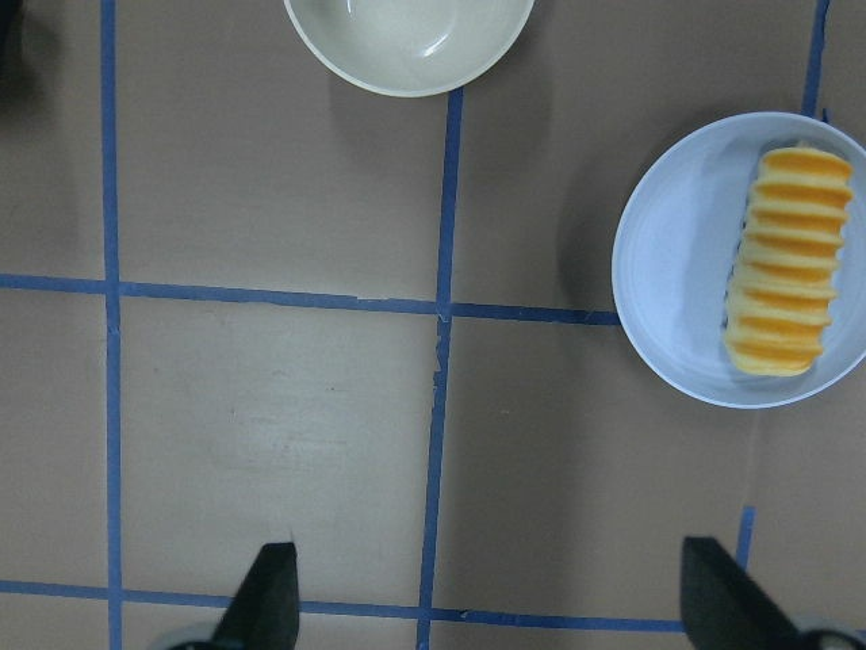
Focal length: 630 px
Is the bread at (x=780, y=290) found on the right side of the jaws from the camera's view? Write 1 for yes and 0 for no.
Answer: 1
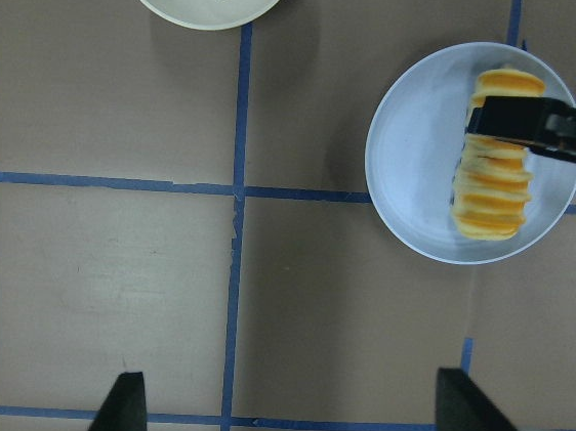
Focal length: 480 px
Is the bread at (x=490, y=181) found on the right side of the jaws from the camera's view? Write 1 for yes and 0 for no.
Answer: 1
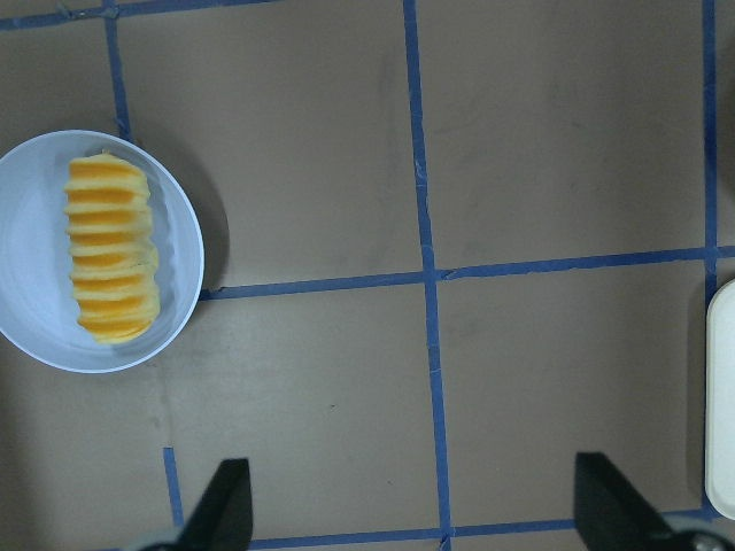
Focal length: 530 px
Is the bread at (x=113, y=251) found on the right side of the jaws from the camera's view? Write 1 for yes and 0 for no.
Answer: 0
